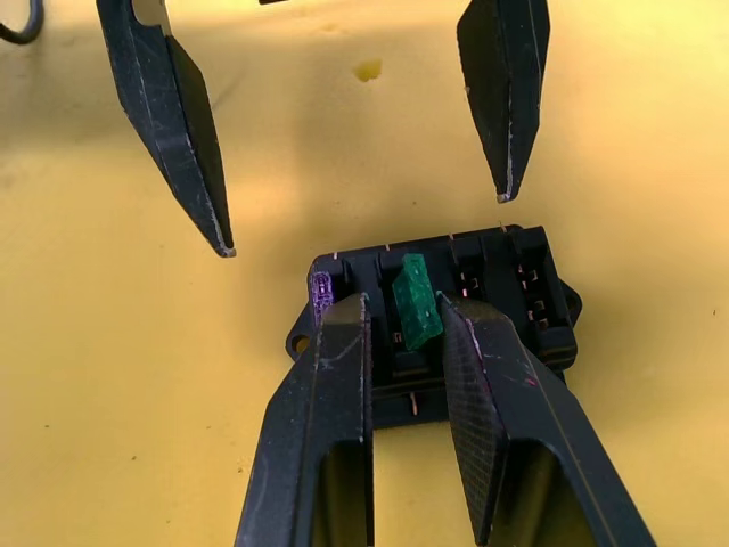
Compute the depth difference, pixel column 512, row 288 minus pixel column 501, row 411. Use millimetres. 49 millimeters.
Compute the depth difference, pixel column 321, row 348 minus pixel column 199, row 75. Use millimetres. -42 millimeters.
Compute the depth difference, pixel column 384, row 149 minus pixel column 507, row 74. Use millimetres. 56 millimeters.
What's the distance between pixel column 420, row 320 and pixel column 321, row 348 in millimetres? 32 millimeters.
